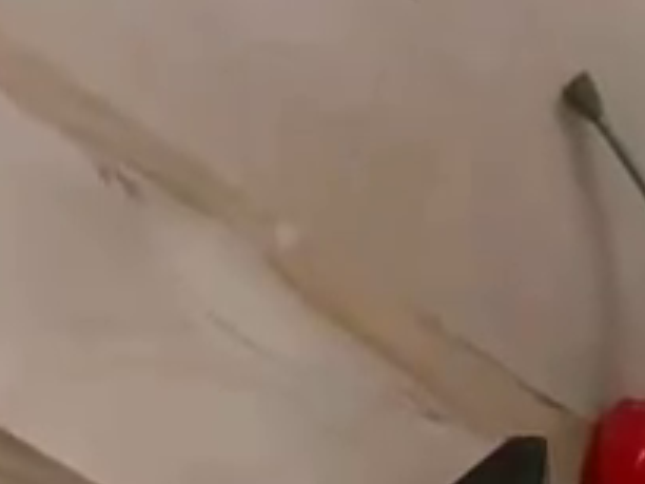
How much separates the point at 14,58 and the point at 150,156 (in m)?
0.02

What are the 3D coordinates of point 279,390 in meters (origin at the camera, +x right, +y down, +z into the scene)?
(-0.004, 0.017, 0.119)

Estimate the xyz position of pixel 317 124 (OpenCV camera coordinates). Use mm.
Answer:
(0, -12, 107)

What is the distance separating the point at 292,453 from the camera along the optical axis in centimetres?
12.2

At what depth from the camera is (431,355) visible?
11.3cm

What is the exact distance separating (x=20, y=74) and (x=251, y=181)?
2.5 centimetres

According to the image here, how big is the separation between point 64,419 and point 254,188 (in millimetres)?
38

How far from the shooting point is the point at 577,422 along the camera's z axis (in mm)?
110

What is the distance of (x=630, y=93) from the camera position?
0.10 meters

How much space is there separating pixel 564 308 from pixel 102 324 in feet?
0.17

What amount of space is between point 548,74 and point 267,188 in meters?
0.03

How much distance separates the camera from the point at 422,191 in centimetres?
10.7

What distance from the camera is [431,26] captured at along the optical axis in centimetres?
10.1

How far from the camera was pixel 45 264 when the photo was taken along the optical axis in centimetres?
12.2

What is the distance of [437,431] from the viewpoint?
0.12 meters

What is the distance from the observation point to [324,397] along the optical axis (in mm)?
118

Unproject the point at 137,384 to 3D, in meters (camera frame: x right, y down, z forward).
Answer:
(-0.020, 0.016, 0.124)
